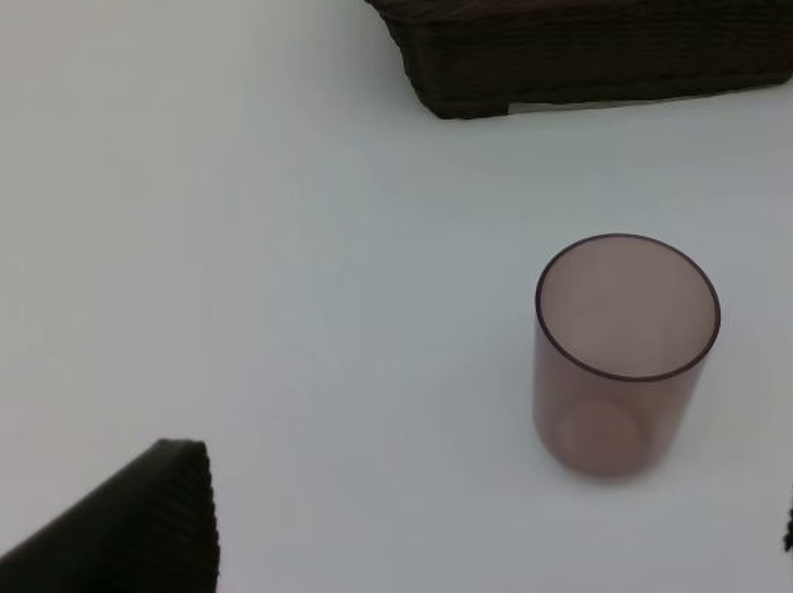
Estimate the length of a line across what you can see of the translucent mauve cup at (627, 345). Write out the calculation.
Actual span ≈ 10.1 cm
Edges: (624, 474), (630, 235)
Span in the image = √((630 − 624)² + (474 − 235)²) = 239 px
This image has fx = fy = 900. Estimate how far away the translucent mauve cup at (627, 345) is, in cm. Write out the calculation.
Depth = focal length × actual span / span in the image = 900 × 10.1 / 239 = 38.0 cm
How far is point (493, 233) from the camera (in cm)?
48.1
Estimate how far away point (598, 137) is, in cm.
52.9
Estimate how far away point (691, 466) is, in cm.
39.5
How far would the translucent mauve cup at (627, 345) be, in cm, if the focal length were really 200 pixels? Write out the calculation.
Depth = focal length × actual span / span in the image = 200 × 10.1 / 239 = 8.5 cm
